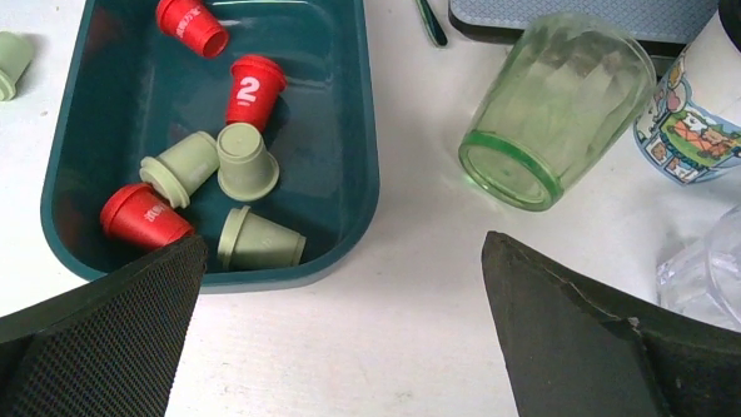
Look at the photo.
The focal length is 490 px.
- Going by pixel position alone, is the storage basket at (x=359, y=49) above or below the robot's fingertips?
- above
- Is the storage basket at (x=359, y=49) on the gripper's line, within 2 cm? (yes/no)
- no
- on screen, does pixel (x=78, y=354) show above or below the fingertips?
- below
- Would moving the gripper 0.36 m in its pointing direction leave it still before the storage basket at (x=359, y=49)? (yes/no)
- no
